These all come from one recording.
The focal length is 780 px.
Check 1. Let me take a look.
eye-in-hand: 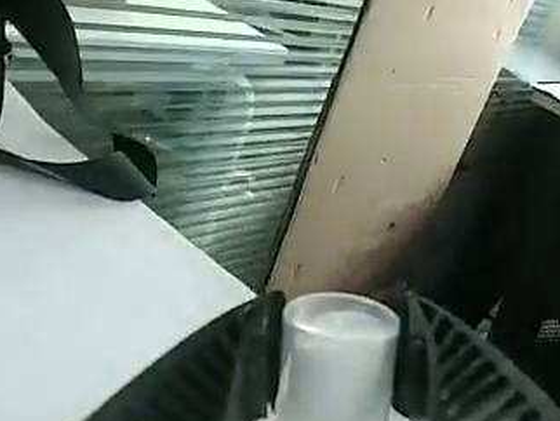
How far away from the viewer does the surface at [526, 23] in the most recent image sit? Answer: Close to 140 cm.
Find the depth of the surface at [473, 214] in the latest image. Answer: 165 cm, roughly.
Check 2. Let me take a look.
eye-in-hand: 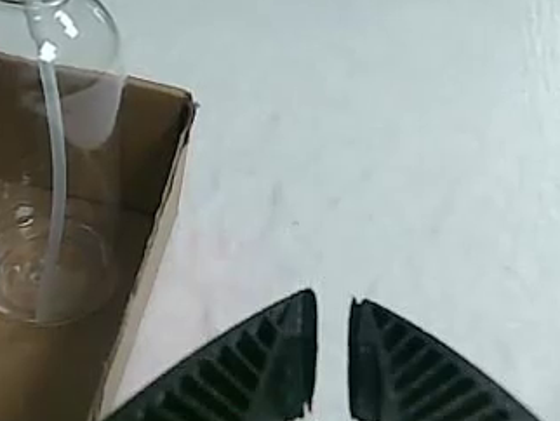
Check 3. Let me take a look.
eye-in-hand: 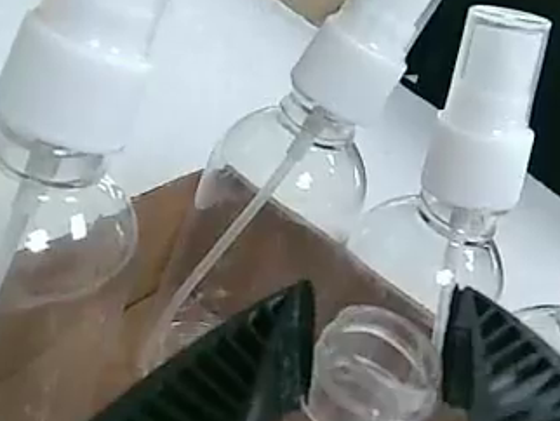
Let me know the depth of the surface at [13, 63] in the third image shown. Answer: Roughly 13 cm.
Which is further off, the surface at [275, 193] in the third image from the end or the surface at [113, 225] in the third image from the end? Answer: It would be the surface at [275, 193] in the third image from the end.
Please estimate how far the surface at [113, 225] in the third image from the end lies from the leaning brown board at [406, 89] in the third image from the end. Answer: About 72 cm.
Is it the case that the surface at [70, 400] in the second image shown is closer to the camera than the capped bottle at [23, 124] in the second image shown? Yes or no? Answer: no
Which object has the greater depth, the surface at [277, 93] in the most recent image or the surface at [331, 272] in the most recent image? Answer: It would be the surface at [277, 93] in the most recent image.
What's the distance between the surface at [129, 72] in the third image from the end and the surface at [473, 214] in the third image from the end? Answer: I'd say 98 cm.
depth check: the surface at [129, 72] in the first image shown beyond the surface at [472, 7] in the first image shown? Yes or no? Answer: no
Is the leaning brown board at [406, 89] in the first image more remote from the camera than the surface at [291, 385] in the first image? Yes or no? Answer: yes
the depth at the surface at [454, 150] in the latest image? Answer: About 18 cm from the camera.
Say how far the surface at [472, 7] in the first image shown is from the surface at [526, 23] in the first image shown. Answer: The distance is about 29 cm.
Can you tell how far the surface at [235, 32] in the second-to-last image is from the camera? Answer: Depth: 35 cm.
